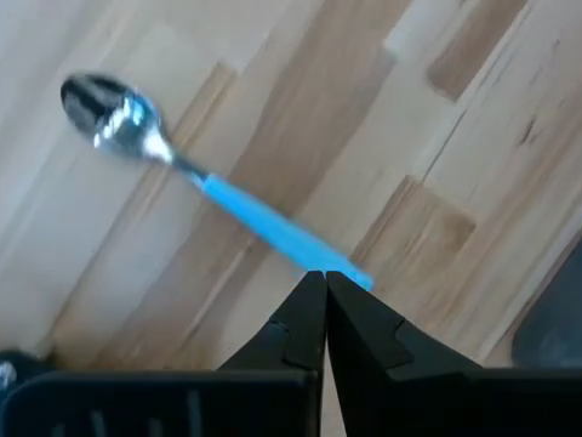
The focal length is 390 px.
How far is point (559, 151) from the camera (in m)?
0.19
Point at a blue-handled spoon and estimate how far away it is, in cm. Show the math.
Location: (204, 182)
Endpoints: (61, 86), (327, 243)
Size in pixels = √((327 − 61)² + (243 − 86)²) = 309 px
Real size ≈ 13.5 cm
Distance = focal length × real size / size in pixels = 390 × 13.5 / 309 = 17.0 cm
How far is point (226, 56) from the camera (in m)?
0.17
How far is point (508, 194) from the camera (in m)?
0.19
